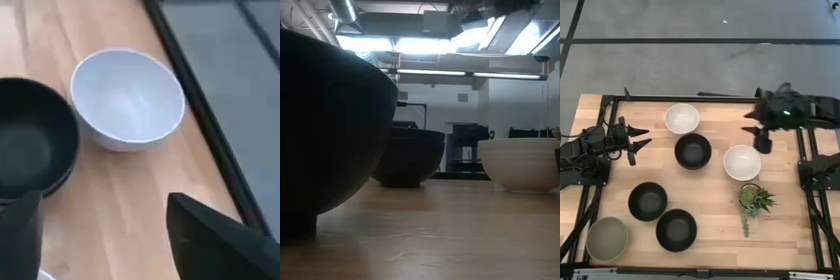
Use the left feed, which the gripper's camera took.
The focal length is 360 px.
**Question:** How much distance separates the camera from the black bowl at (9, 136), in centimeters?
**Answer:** 41.8 centimeters

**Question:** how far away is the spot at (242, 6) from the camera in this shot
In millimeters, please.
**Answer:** 2443 millimeters

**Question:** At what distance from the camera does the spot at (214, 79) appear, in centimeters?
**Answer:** 202.3 centimeters

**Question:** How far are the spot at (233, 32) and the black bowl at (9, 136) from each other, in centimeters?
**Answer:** 209.2 centimeters

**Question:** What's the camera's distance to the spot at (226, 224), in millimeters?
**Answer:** 86 millimeters

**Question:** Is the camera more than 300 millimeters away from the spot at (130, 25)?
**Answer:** yes

